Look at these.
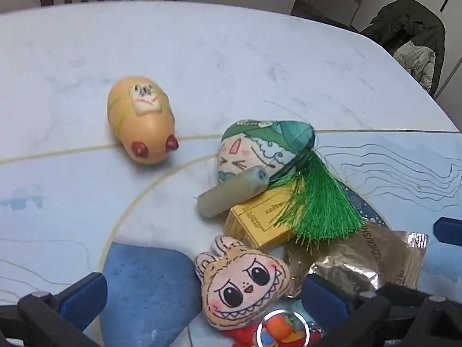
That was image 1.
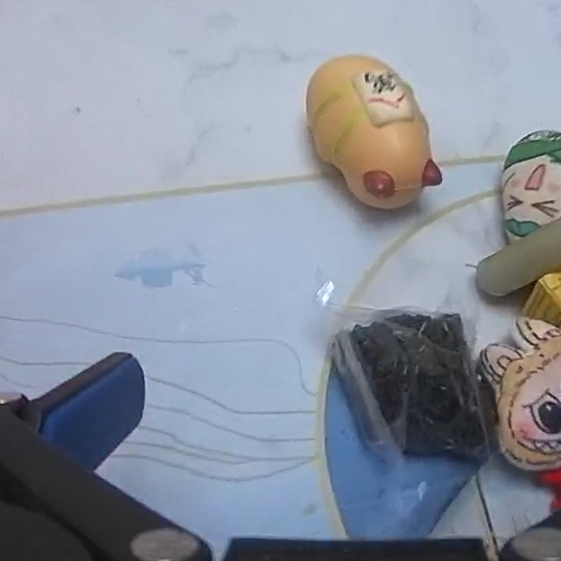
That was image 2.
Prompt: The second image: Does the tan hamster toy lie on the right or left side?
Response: right

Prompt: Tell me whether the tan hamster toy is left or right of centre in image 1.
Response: left

